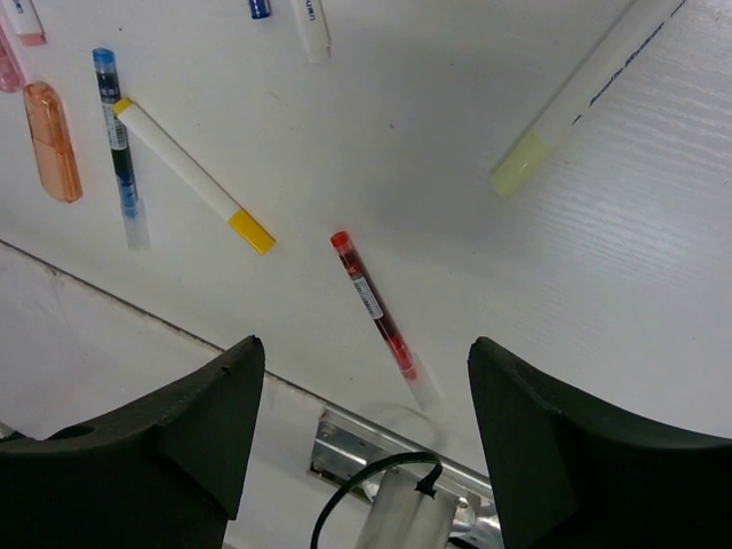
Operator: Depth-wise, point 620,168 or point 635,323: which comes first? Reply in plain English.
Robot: In the comparison between point 620,168 and point 635,323, the closer to the camera is point 620,168.
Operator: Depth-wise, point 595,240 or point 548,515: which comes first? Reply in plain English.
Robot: In the comparison between point 595,240 and point 548,515, the closer to the camera is point 548,515.
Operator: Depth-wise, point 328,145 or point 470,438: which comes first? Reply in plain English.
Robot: In the comparison between point 328,145 and point 470,438, the closer to the camera is point 328,145.
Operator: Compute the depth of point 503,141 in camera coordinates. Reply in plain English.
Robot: The z-distance from the camera to point 503,141 is 19.8 centimeters.
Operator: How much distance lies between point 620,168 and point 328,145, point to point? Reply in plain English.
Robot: The real-world distance between point 620,168 and point 328,145 is approximately 13.6 centimeters.
